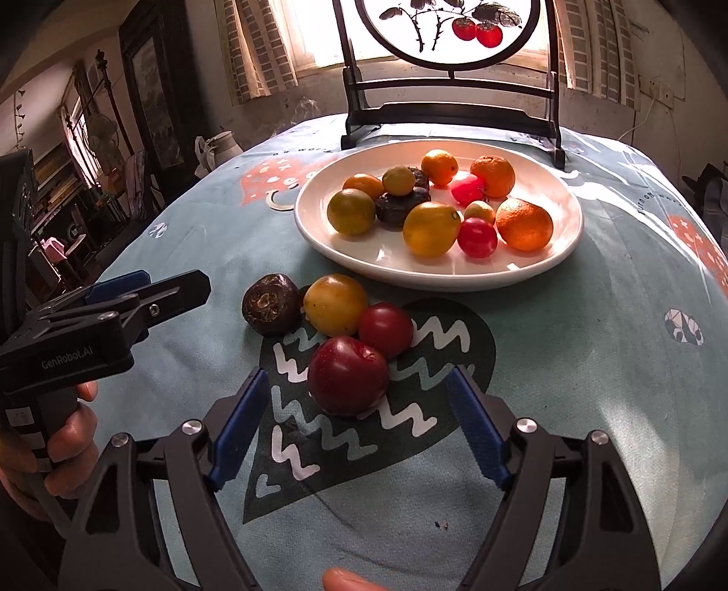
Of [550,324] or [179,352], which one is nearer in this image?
[550,324]

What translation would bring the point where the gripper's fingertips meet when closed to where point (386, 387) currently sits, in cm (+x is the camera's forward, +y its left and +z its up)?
(0.2, -1.2, -0.8)

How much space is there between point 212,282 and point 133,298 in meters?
0.152

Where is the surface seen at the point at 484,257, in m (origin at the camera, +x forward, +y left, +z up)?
(0.176, -0.084, 0.027)

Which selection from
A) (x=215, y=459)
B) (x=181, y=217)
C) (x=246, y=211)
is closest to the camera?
(x=215, y=459)

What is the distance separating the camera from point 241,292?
0.213m

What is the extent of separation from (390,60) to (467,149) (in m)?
0.831

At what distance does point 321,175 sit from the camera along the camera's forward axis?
0.270 meters

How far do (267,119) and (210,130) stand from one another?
1.495ft

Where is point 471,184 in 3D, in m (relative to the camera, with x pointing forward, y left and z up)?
(0.217, -0.097, 0.098)

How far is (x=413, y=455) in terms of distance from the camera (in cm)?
11.7

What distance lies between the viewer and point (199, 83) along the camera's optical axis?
3.291 feet

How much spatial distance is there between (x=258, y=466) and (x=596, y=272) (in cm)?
26.4

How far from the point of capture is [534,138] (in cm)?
39.7

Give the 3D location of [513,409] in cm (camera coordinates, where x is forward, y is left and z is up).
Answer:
(11.9, -7.7, -5.7)

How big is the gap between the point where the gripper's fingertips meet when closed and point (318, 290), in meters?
0.055

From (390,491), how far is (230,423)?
81 mm

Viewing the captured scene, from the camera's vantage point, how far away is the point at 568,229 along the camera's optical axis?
165 millimetres

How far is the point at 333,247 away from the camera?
0.687 feet

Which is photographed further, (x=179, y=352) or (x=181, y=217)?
(x=181, y=217)

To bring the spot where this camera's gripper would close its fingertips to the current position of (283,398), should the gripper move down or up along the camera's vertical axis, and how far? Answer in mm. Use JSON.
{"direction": "down", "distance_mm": 21}

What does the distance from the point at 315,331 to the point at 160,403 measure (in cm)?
12.9

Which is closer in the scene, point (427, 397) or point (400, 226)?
point (427, 397)

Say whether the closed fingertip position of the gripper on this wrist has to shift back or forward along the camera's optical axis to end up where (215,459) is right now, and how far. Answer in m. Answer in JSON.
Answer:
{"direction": "back", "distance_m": 0.071}

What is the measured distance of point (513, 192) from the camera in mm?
241

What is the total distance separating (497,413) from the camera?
0.075 m

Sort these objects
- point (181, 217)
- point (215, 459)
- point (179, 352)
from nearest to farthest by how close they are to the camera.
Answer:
point (215, 459) → point (179, 352) → point (181, 217)
